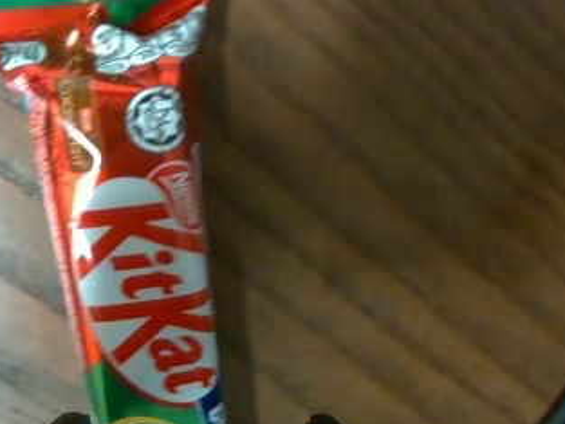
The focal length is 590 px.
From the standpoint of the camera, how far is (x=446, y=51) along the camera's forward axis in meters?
0.122

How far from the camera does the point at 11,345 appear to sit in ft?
0.361

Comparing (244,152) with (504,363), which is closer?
(244,152)

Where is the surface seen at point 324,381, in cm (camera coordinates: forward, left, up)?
(13.1, -0.9, -3.8)

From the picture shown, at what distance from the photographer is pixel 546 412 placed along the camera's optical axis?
0.488ft

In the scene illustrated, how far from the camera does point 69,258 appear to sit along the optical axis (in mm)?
90

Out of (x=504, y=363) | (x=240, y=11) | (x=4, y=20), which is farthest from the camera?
(x=504, y=363)

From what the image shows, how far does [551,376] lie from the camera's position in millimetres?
147

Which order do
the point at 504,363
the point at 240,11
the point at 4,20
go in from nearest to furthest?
the point at 4,20, the point at 240,11, the point at 504,363

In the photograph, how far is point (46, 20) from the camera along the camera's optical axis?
0.272ft

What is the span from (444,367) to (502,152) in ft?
0.161

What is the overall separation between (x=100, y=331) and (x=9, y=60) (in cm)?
4.4

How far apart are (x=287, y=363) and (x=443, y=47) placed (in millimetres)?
72

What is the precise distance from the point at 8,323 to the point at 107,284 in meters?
0.035

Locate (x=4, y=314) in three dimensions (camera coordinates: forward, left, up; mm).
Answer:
(109, 55, -20)

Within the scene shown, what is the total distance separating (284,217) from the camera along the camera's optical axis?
0.394 ft

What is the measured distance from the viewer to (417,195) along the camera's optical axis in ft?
0.417

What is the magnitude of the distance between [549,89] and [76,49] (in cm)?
9.6

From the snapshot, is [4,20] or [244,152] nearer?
[4,20]

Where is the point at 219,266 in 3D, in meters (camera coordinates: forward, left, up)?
(0.118, 0.013, -0.011)

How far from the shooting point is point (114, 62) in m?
0.085

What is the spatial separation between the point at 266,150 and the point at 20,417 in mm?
75
